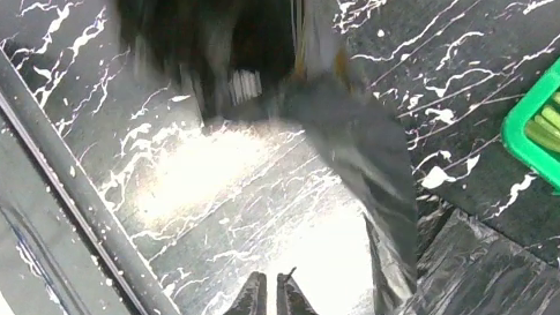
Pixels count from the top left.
Along where the gripper points, the separation between its tips and the green vegetable tray at pixel (557, 169) is 0.123 m.
Laterally, the green vegetable tray at pixel (557, 169) lies away from the gripper tips by 0.174 m right.
